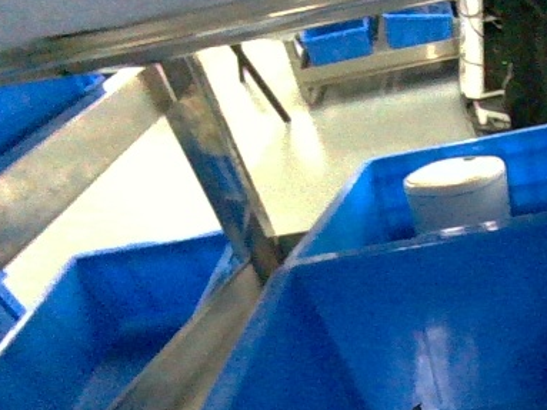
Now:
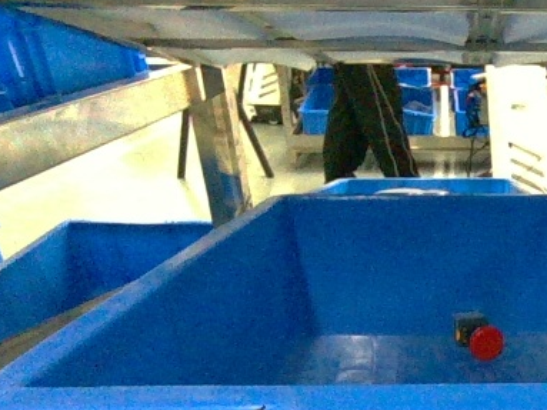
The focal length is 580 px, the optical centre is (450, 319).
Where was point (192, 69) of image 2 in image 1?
[149, 68]
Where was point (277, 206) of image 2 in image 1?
[290, 287]
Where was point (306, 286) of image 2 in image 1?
[350, 367]
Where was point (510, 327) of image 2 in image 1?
out of view
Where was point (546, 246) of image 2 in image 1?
out of view
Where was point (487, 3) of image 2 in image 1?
out of view
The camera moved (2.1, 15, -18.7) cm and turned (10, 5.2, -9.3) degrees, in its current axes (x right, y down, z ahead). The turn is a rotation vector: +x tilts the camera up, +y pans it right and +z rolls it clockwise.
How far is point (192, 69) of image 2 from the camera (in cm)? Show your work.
Same point in image 1: (149, 68)
Lens distortion: small
Without the rotation = (149, 68) rotated by (-10, -5.2, 9.3) degrees = (138, 124)
Parallax in y = 124 - 69 = 55 px
Pixels from centre = 124 - 319 = -195 px
Depth = (focal length * move down - pixels from centre * move ahead) / parallax = (580 * 15 - (-195) * (-18.7)) / 55 = (8700 - 3646.5) / 55 = 5053.5 / 55 = 91.9 cm
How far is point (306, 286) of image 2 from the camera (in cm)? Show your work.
Same point in image 1: (350, 367)
Lens distortion: small
Without the rotation = (350, 367) rotated by (-10, -5.2, 9.3) degrees = (276, 451)
Parallax in y = 451 - 286 = 165 px
Pixels from centre = 451 - 319 = 132 px
Depth = (focal length * move down - pixels from centre * move ahead) / parallax = (580 * 15 - 132 * (-18.7)) / 165 = (8700 - (-2468.4)) / 165 = 11168.4 / 165 = 67.7 cm
